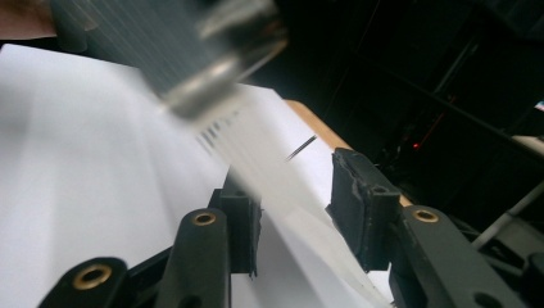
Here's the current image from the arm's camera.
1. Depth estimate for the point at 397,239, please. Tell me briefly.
The point at 397,239 lies at roughly 7.0 cm from the camera.
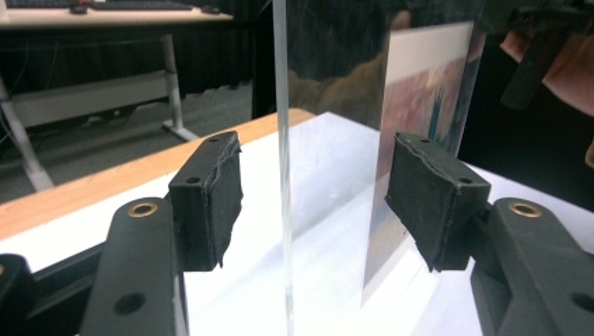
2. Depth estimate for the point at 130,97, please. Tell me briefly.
The point at 130,97 lies at roughly 166.2 cm from the camera.
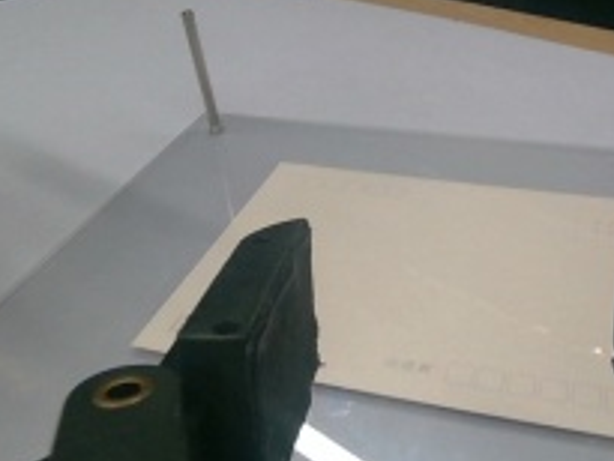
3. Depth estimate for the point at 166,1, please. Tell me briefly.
The point at 166,1 lies at roughly 60.3 cm from the camera.
